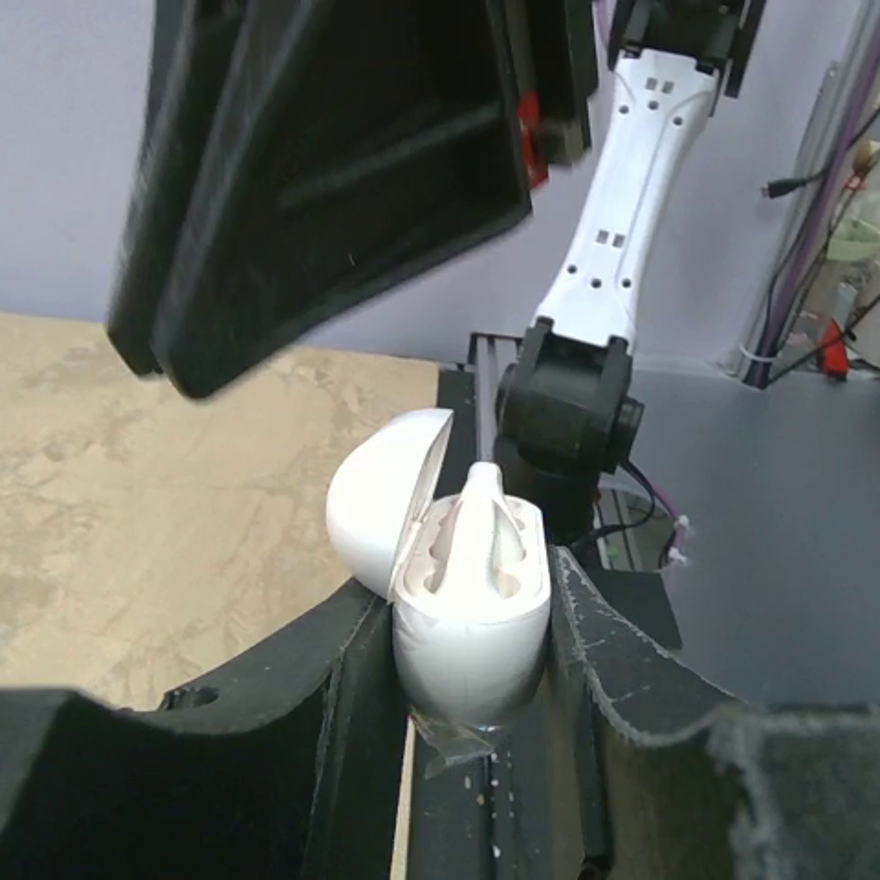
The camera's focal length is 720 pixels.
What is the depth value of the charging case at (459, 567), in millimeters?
From the lens, the charging case at (459, 567) is about 108 millimeters away.
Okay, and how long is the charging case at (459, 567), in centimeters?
The estimate for the length of the charging case at (459, 567) is 5.0 centimeters.
